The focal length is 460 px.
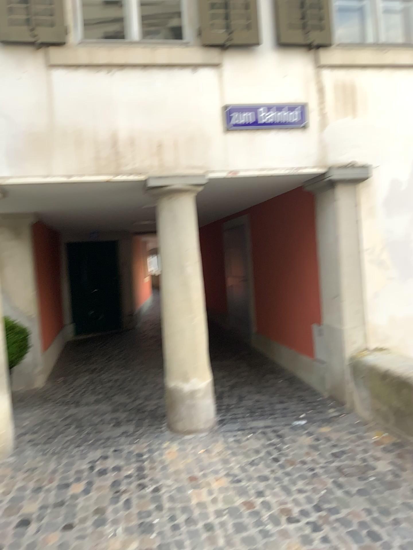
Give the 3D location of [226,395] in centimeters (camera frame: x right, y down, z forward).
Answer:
(20, 131, 491)

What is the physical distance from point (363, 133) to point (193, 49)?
1.72m

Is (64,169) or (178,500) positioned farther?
(64,169)

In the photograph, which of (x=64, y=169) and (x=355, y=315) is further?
(x=355, y=315)

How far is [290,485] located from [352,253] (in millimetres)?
2178

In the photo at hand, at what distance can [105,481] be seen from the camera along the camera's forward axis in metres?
3.22

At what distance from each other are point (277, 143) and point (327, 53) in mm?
954

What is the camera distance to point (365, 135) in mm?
4273

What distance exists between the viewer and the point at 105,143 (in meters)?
3.81

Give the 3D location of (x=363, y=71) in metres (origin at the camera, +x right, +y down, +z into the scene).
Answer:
(1.45, -1.88, 4.25)

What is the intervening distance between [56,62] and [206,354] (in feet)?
9.12

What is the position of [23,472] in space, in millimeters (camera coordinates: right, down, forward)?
(-1370, 1488, 3424)

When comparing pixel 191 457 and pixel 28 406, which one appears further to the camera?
pixel 28 406

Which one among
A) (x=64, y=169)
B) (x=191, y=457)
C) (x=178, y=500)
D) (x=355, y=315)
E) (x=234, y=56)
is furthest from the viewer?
(x=355, y=315)

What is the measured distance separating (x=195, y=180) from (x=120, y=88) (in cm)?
99

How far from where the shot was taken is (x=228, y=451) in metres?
3.60

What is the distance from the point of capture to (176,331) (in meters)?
3.98

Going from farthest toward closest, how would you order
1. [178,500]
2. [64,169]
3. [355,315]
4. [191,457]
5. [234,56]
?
[355,315] → [234,56] → [64,169] → [191,457] → [178,500]

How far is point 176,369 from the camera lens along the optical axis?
3994mm

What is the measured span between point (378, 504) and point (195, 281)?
2.15 m

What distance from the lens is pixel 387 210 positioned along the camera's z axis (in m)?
4.25

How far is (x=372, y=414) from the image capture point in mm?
3842

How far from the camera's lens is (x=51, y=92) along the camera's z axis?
3723 millimetres
